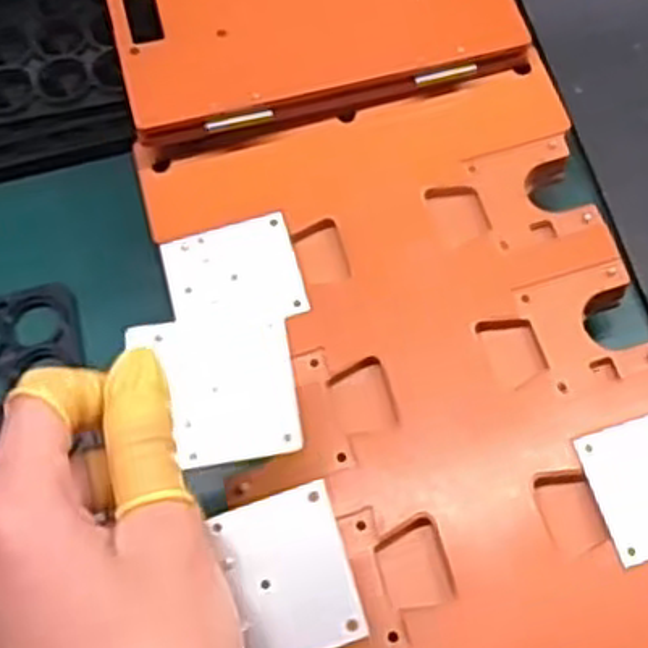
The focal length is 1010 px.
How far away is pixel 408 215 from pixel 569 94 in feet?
0.35

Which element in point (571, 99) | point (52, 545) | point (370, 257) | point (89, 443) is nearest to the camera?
point (52, 545)

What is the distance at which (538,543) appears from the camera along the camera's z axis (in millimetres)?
329

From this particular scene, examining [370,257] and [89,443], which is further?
[370,257]

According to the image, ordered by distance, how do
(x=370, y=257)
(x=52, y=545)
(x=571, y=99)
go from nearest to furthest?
1. (x=52, y=545)
2. (x=370, y=257)
3. (x=571, y=99)

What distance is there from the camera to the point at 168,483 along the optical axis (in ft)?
0.95

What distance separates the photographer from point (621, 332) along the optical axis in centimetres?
39.1

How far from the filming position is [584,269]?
366mm

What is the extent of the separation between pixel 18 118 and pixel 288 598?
10.02 inches

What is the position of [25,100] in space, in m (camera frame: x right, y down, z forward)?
(-0.126, -0.096, 0.443)

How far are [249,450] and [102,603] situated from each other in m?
0.07

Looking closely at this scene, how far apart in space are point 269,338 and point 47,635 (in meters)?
0.11

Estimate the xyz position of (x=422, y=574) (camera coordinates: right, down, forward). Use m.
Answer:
(0.033, 0.080, 0.331)

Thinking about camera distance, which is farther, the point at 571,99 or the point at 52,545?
the point at 571,99

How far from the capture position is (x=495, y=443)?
0.34m

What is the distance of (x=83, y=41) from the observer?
449mm

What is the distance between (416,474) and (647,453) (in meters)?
0.08

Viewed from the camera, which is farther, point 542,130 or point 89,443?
point 542,130

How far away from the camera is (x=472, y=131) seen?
0.40m

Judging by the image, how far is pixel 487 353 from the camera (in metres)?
0.36

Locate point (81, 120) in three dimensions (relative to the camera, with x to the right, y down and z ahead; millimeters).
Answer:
(-103, -88, 445)

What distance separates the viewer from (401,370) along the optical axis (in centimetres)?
36.0

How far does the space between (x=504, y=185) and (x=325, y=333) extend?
91 mm
